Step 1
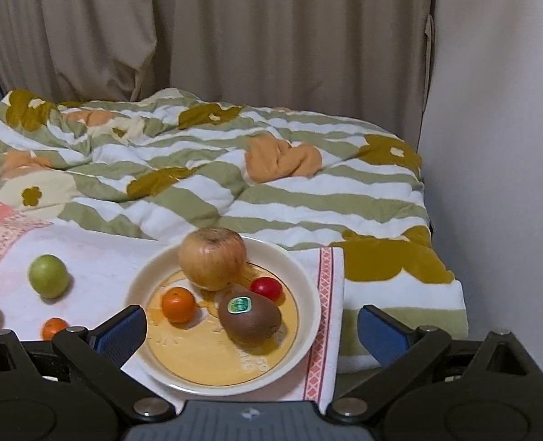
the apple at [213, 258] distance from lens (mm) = 331
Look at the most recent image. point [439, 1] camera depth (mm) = 931
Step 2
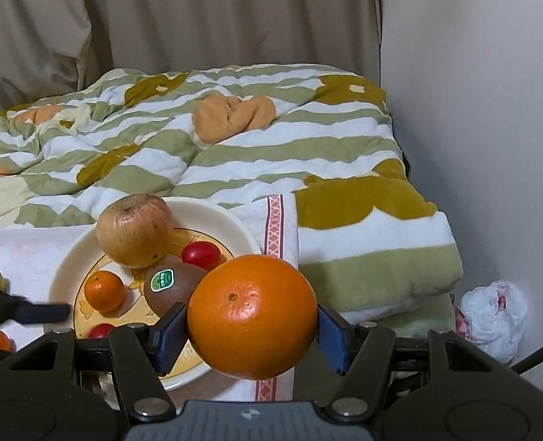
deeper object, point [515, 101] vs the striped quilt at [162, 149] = striped quilt at [162, 149]
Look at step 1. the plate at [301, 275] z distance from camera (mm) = 360
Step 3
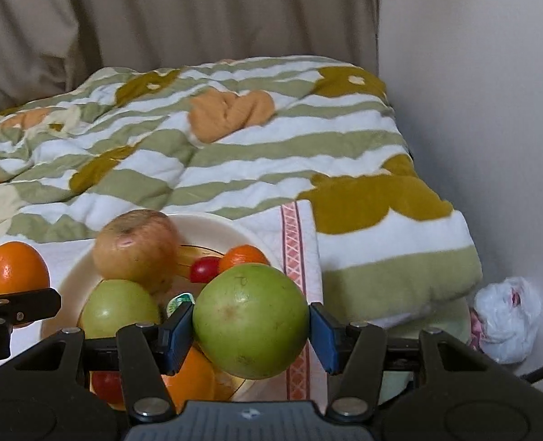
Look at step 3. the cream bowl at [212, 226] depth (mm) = 289
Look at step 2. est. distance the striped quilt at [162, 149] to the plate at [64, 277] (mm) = 508
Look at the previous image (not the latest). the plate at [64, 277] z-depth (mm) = 277
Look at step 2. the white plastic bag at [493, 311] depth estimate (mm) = 513
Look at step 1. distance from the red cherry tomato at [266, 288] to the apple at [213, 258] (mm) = 64
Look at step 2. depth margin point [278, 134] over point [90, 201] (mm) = 185
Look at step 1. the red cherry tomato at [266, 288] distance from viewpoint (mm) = 349
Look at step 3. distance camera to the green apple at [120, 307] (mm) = 193
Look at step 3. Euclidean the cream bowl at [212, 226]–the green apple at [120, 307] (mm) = 117
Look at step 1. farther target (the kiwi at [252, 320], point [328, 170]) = point [328, 170]
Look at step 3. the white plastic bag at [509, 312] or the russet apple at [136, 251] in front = russet apple
